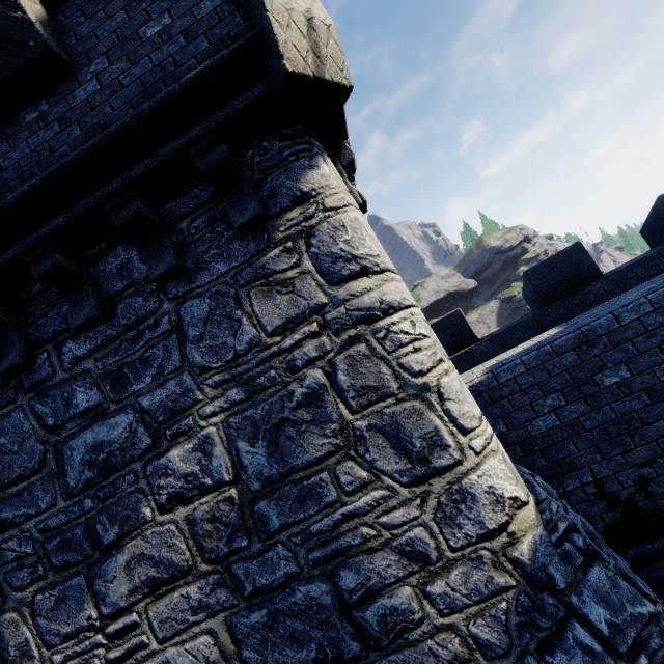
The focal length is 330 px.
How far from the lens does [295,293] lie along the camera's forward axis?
3.28 metres

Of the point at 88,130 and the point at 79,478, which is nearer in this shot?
the point at 88,130

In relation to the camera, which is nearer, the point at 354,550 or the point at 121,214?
the point at 354,550

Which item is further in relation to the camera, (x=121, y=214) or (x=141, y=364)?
(x=141, y=364)

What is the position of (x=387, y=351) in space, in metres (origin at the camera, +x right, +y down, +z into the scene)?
(0.52, 0.18, 3.11)

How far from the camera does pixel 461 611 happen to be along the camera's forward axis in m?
2.85

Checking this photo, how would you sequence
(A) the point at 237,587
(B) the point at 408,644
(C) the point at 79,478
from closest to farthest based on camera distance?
(B) the point at 408,644
(A) the point at 237,587
(C) the point at 79,478

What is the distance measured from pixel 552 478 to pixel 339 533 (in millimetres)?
2898

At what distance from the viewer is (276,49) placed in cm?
290

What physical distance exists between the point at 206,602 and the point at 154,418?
71.7 inches

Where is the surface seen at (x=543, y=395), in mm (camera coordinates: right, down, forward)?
(2651, 801, 4168)

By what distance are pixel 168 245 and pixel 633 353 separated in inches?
211

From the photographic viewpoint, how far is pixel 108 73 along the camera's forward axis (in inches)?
127

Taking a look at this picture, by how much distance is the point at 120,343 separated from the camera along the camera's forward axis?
3.52 m

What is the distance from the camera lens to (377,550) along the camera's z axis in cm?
298

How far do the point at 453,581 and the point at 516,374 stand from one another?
2501 mm

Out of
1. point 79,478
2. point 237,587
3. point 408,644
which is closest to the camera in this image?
point 408,644

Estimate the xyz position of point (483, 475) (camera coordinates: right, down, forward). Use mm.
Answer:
(1341, 1268, 2930)

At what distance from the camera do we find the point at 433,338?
10.8 ft

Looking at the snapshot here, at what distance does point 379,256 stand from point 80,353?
334 centimetres

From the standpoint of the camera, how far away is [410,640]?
2885 mm

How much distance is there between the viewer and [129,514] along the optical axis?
3.36 metres

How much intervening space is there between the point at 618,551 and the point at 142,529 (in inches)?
211
